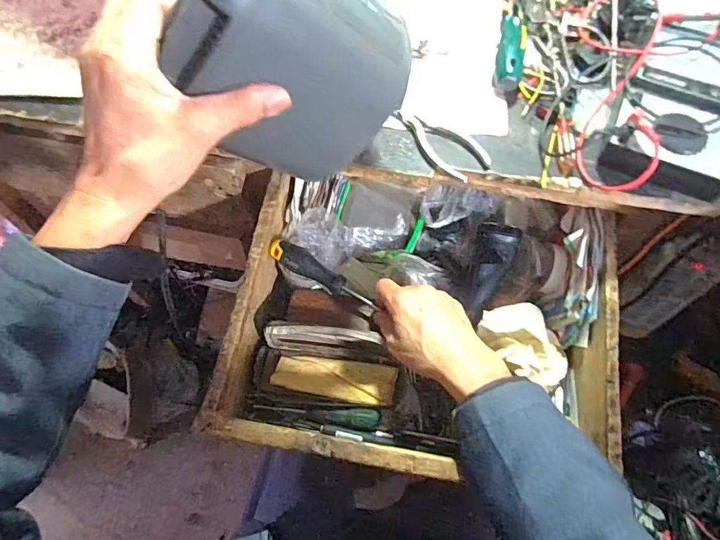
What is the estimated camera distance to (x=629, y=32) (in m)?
0.506

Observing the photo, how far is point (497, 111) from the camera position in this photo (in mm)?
477

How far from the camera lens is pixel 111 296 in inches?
12.45

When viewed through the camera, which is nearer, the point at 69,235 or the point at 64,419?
the point at 69,235

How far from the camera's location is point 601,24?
0.508 metres

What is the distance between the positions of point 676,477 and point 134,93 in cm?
76.1

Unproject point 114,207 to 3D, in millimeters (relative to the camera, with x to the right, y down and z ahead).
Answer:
(-149, -38, 283)

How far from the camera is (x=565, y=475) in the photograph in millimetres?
364

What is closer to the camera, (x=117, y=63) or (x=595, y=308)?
(x=117, y=63)

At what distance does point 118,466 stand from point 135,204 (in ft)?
3.219

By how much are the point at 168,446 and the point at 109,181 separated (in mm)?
948

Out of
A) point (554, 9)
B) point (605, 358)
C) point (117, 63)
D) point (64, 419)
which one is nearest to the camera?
point (117, 63)

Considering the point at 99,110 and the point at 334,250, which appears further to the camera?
the point at 334,250

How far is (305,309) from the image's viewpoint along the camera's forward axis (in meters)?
0.553

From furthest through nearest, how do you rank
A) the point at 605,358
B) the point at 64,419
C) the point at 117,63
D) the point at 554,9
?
the point at 554,9 > the point at 605,358 > the point at 64,419 > the point at 117,63

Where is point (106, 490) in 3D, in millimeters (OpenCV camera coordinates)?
(-562, 490, 1031)

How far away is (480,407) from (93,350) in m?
0.301

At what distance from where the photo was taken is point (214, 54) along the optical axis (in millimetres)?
277

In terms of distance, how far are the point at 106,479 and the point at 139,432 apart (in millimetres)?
118

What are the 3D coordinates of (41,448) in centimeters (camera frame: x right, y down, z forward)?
(-20.8, 11.7, 30.5)

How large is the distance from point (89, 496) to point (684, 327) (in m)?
1.202

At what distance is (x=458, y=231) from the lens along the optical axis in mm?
575

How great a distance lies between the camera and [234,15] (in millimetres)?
265
